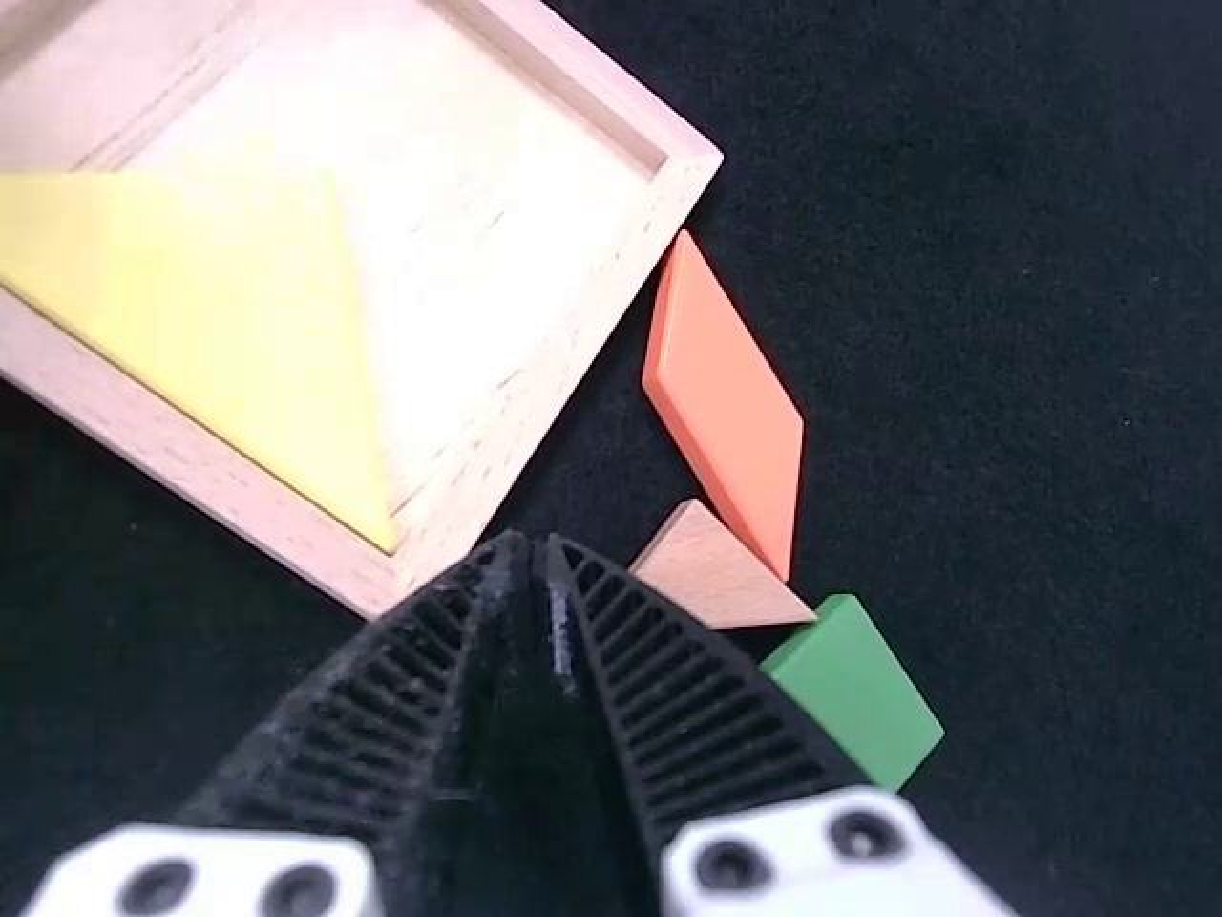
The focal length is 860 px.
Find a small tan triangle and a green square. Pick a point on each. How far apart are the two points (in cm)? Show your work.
Small tan triangle: at (716, 575), depth ≈ 16.4 cm
Green square: at (860, 690), depth ≈ 16.8 cm
Offset in the image plane ≈ 3.6 cm
Depth offset = 16.8 - 16.4 = 0.4 cm
Distance = √(offset in the image plane² + depth offset²) = √(3.6² + 0.4²) = 3.6 cm
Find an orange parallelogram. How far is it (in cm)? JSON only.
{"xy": [726, 402], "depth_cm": 17.9}
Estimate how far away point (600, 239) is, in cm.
18.1
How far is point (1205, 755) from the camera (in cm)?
21.4
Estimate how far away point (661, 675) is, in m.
0.104
